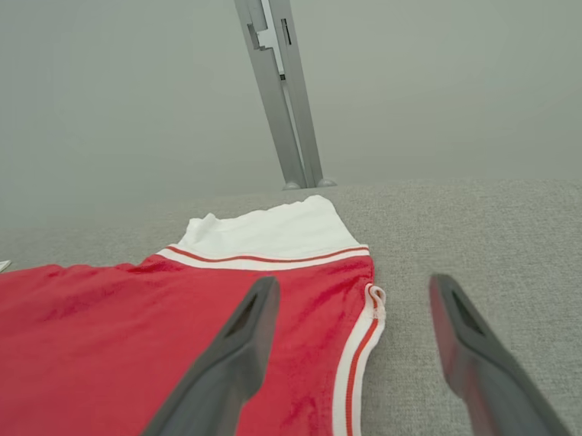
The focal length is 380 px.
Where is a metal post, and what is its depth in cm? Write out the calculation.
Pixel: (273, 86)
Endpoints: (258, 90), (303, 79)
Apparent size = sqrt((303 - 258)^2 + (90 - 79)^2) = 46 px
Actual size ≈ 7.8 cm
Depth = focal length * actual size / apparent size = 380 * 7.8 / 46 = 64.4 cm
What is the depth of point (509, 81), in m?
0.566
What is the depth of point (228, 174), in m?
0.724
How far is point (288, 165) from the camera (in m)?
0.699
